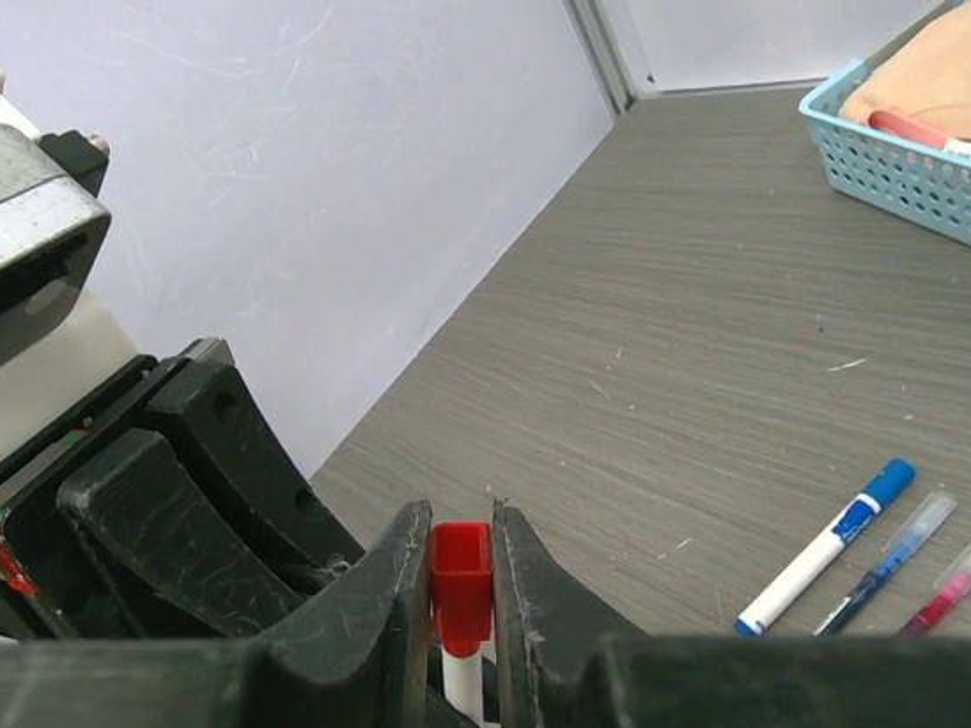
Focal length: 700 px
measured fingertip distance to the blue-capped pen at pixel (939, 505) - 358 millimeters
